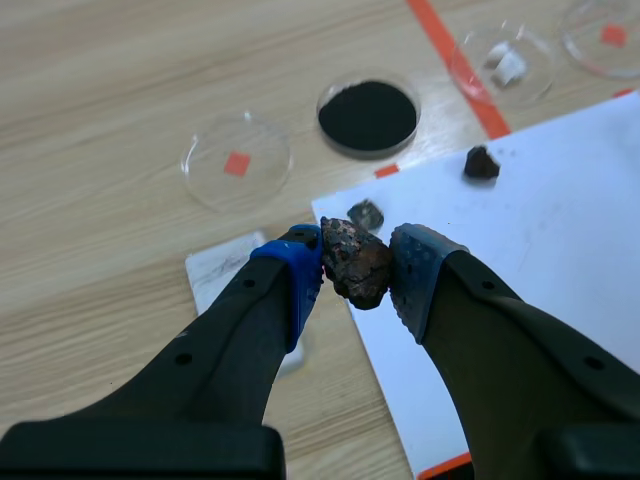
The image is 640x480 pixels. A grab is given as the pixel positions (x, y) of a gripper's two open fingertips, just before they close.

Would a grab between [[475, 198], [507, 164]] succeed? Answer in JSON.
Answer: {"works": false, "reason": "slips"}

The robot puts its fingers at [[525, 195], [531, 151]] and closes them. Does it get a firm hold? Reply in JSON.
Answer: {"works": false, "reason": "misses"}

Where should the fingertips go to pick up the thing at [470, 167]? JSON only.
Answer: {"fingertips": [[461, 187], [494, 155]]}

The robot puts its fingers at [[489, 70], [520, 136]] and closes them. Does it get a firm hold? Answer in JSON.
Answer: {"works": false, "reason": "slips"}

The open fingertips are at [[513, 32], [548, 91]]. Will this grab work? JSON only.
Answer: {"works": false, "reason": "misses"}

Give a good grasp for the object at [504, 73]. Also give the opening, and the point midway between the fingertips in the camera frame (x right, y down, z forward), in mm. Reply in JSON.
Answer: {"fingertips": [[482, 47], [523, 89]], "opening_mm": 57, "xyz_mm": [159, -159, 347]}

